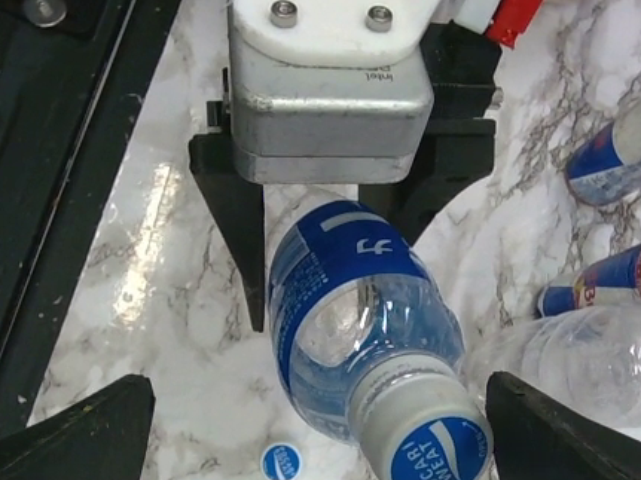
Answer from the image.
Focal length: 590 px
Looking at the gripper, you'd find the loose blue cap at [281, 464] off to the left in this shot.
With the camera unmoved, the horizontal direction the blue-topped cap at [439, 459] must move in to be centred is left.
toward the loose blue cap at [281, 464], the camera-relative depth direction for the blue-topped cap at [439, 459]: farther
